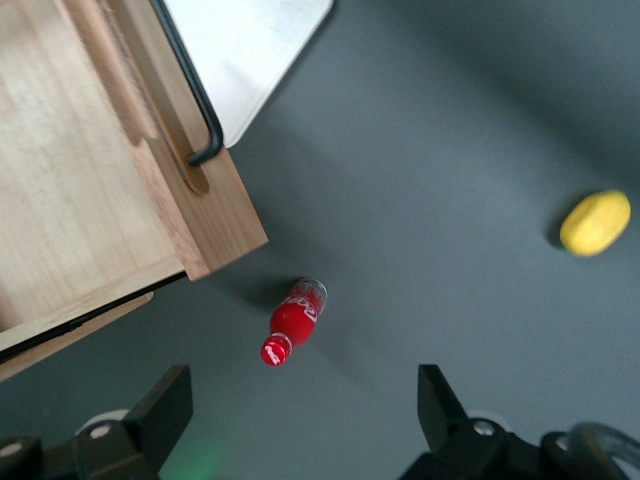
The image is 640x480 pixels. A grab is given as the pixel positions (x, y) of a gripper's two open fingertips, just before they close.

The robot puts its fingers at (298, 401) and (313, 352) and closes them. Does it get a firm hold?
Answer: No

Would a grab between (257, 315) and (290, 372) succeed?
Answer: Yes

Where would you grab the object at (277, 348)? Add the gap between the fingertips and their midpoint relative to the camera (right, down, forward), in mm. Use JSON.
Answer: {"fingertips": [[260, 329], [301, 352]], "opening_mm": 51, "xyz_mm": [-47, 109, 416]}

